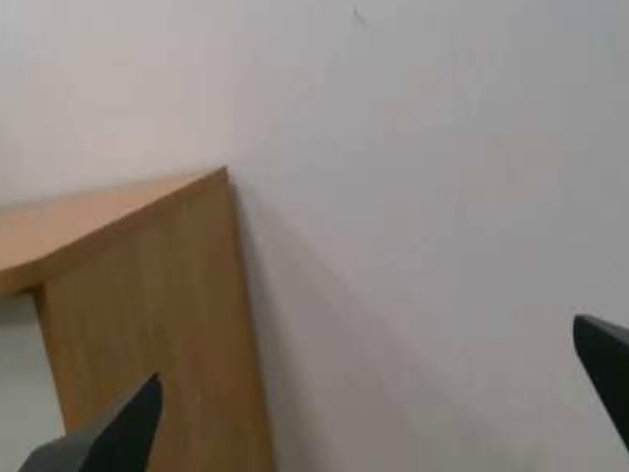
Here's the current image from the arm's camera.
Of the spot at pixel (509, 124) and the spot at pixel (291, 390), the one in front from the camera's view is the spot at pixel (509, 124).
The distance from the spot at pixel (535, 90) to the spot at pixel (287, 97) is 27.7 cm.
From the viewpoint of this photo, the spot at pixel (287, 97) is 62.2 cm away.
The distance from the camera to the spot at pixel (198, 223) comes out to 56.7 cm.
